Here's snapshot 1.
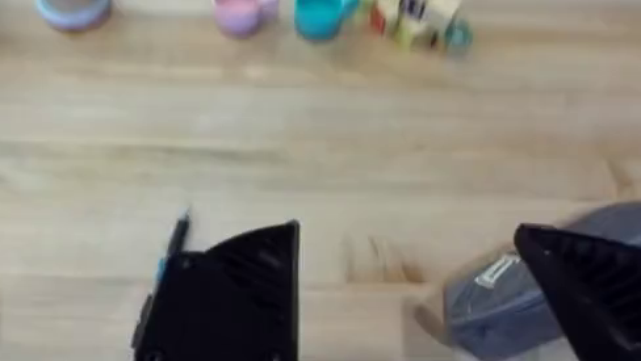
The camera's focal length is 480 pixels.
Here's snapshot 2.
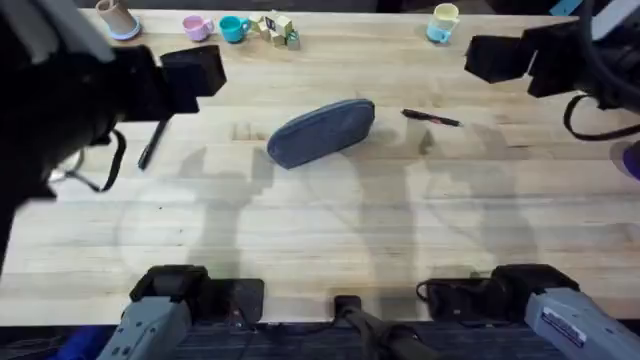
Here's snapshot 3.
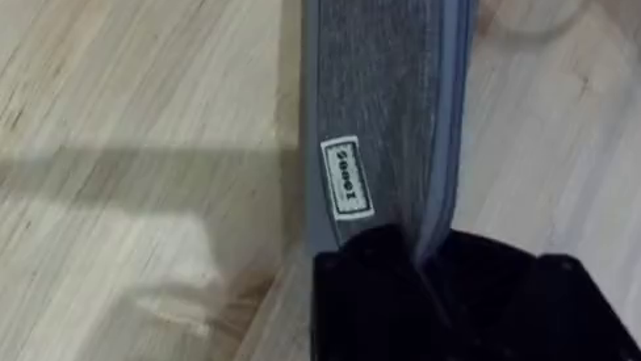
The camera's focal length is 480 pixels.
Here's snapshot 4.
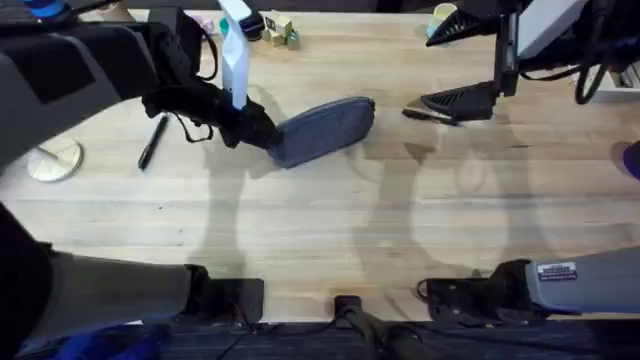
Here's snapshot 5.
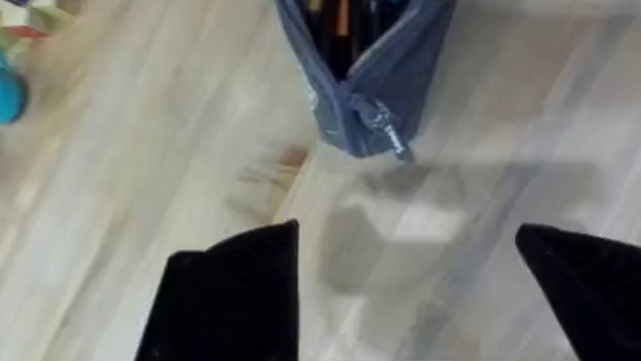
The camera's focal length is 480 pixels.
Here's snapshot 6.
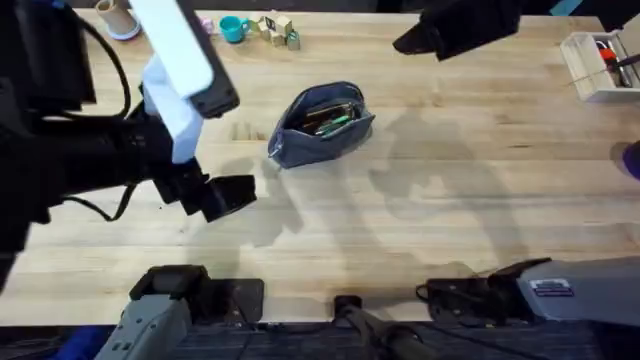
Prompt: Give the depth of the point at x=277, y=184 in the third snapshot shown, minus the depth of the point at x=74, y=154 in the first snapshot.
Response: -22.0 cm

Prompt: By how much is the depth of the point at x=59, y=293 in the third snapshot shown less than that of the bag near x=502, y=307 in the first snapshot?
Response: 14.7 cm

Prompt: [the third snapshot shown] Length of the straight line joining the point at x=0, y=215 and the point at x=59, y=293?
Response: approximately 4.5 cm

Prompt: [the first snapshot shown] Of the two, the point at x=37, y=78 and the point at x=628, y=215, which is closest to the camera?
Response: the point at x=628, y=215

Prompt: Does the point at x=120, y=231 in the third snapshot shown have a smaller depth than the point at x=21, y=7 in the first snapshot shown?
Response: yes

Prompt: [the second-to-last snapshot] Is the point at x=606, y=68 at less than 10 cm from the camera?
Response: no

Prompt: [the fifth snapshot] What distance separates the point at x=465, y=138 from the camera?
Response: approximately 36.5 cm

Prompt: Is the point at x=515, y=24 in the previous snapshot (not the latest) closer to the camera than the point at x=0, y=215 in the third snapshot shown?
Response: no

